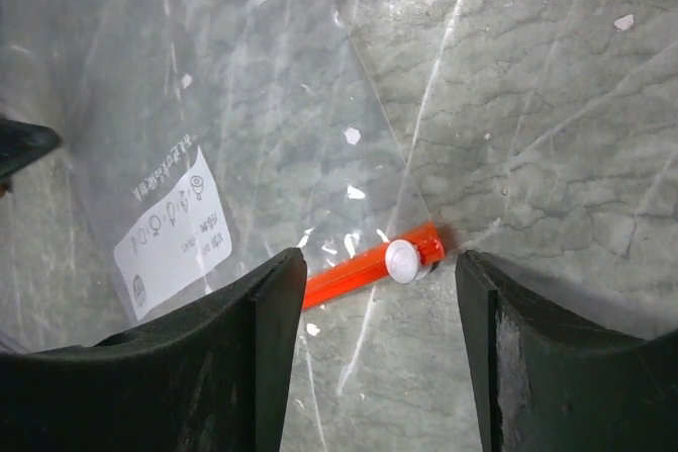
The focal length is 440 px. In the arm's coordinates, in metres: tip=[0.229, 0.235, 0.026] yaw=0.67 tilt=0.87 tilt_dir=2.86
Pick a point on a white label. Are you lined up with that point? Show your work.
White label: at (172, 249)
Going straight down, the gripper lands at: (395, 255)
Gap right in the image: about -0.172 m
Gap up in the image: about -0.030 m
Image right, in the arm's axes = (cos(yaw), sin(yaw)) = (cos(0.67), sin(0.67)) = (0.784, 0.621)
Image up, in the arm's axes = (-sin(yaw), cos(yaw)) = (-0.621, 0.784)
Move = gap right * image right + gap up * image up = -0.172 * (0.784, 0.621) + (-0.030) * (-0.621, 0.784) = (-0.116, -0.130) m
Target = tip + move = (0.229, 0.235) + (-0.116, -0.130) = (0.113, 0.105) m
Distance to move = sqrt((-0.116)^2 + (-0.130)^2) = 0.174 m
Lined up (within 0.02 m)? 0.174 >= 0.02, so no
